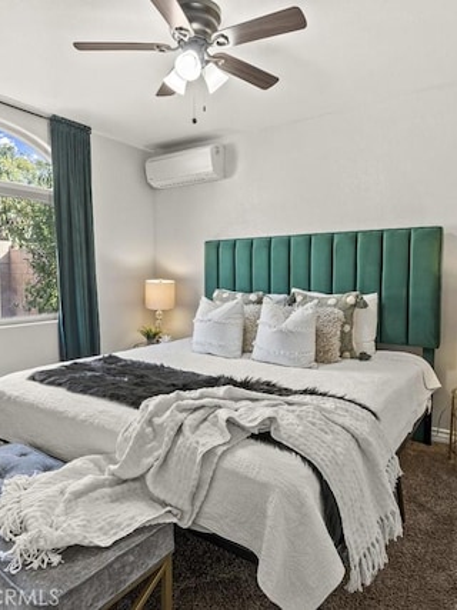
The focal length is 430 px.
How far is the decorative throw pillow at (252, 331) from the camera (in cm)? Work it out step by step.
Opposite edges: (252, 304), (250, 353)
Physical size ≈ 37.0 cm
Size in the image = sqrt((252 - 250)^2 + (353 - 304)^2) = 49 px
Distance from the camera = focal length * physical size / size in the image = 430 * 37.0 / 49 = 324.7 cm
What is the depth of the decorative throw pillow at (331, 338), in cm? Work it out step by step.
Opposite edges: (331, 307), (326, 363)
Physical size ≈ 38.3 cm
Size in the image = sqrt((331 - 326)^2 + (363 - 307)^2) = 56 px
Distance from the camera = focal length * physical size / size in the image = 430 * 38.3 / 56 = 294.1 cm
